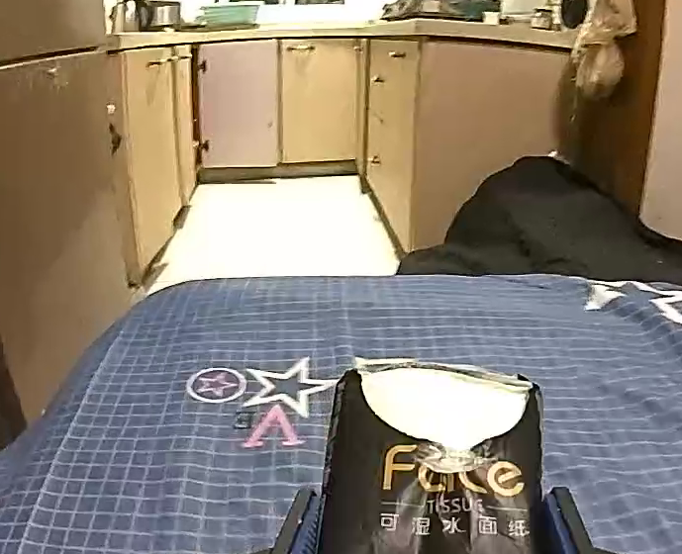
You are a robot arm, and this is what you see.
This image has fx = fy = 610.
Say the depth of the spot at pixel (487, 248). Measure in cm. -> 145.5 cm
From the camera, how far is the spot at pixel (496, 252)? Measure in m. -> 1.400 m
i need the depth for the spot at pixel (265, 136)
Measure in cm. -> 318.8 cm
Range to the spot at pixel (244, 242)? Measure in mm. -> 2321 mm
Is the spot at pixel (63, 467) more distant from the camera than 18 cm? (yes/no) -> Yes
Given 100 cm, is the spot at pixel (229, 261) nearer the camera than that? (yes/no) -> No
